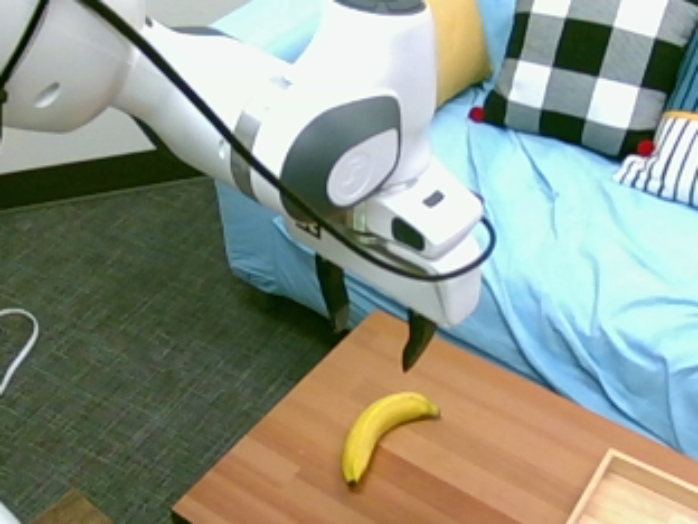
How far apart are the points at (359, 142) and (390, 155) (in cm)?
3.5
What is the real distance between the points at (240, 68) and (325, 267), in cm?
25.3
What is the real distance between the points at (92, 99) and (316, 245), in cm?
44.0
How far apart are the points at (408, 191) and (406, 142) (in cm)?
6.9
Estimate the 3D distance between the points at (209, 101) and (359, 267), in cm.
22.8
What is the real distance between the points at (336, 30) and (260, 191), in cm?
12.1
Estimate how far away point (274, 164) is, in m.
0.60
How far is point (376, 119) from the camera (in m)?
0.61
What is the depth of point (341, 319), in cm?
89.5
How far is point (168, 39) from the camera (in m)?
0.43
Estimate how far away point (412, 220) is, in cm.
70.5
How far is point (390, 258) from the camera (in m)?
0.77
